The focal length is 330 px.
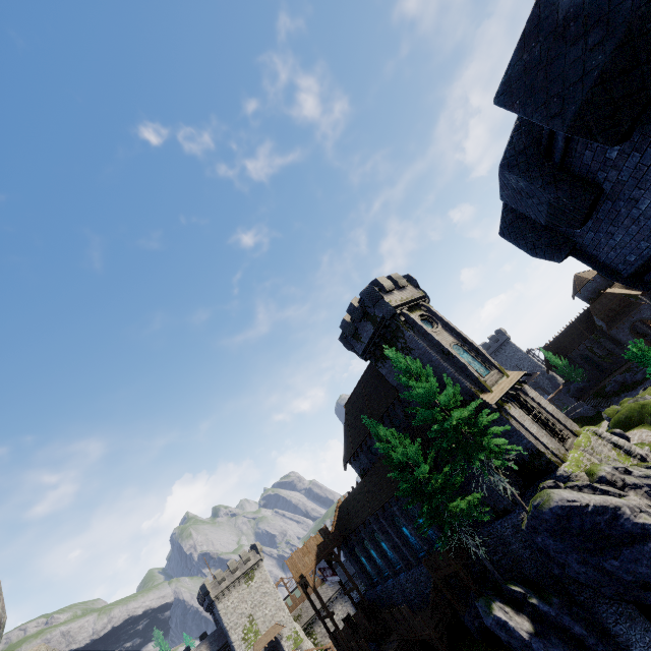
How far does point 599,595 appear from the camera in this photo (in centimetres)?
1845

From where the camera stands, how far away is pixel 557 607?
750 inches

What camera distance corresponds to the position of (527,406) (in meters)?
26.3

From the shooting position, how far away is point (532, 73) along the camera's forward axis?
14.8 feet

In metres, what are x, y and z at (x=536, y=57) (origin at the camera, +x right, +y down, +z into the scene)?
(2.84, -3.61, 4.39)

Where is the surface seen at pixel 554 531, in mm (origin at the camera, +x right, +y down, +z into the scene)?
(12695, 11401, 18016)

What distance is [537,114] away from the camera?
4645 millimetres

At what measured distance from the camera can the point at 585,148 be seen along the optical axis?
208 inches

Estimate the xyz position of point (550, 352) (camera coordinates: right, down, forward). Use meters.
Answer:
(39.11, 4.68, 56.50)

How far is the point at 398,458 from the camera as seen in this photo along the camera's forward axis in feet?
78.2

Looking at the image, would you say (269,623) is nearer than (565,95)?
No

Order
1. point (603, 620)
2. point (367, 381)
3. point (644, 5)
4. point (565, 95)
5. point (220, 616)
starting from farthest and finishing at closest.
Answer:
point (220, 616) → point (367, 381) → point (603, 620) → point (565, 95) → point (644, 5)

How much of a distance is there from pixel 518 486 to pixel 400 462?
8564 millimetres

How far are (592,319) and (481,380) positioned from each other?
41.5 meters

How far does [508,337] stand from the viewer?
76.8 metres

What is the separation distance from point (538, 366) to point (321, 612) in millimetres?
66967

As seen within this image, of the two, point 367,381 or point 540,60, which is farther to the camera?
point 367,381

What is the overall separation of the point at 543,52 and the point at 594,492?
2416cm

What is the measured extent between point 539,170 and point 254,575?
75.4 meters

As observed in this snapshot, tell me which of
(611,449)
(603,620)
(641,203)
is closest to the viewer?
(641,203)

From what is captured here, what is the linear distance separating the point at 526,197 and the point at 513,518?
23643 mm

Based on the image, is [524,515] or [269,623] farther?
[269,623]

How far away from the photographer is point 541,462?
76.1ft
